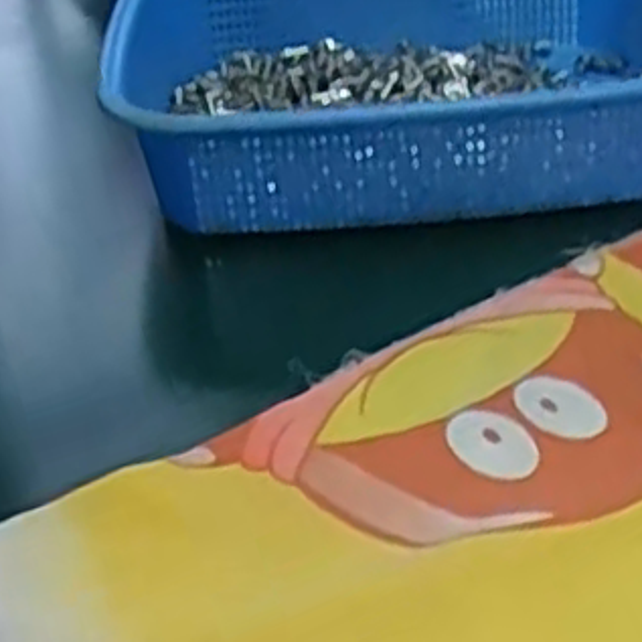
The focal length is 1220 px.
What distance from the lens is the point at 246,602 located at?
1.273 ft

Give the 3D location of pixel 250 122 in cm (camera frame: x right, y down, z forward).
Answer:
(-3.0, -8.4, 51.4)

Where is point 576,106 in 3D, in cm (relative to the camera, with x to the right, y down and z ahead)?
(10.7, -9.0, 51.0)

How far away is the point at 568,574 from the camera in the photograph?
38.6 cm

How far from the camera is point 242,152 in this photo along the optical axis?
0.52 meters

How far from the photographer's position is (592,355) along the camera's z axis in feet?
1.55

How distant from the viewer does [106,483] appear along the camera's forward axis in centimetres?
43.8

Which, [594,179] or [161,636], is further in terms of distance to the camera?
[594,179]

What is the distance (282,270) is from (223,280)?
0.03 m

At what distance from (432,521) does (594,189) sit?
0.20 meters

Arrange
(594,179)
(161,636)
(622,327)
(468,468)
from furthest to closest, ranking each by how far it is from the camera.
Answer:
(594,179) → (622,327) → (468,468) → (161,636)

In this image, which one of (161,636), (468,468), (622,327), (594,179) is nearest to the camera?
(161,636)

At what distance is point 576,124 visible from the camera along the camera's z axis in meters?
0.52

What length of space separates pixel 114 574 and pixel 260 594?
50 millimetres

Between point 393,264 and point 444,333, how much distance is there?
0.314 feet

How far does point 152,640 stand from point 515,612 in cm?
11.0

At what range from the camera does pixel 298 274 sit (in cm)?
59.7

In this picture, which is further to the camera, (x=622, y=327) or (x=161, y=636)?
(x=622, y=327)

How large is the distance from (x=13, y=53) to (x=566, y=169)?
0.46 m

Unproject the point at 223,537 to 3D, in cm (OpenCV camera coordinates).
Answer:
(-3.3, 7.2, 41.4)

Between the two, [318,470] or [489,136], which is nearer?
[318,470]

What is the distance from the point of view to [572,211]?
0.55m

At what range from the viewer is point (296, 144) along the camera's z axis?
0.52 meters
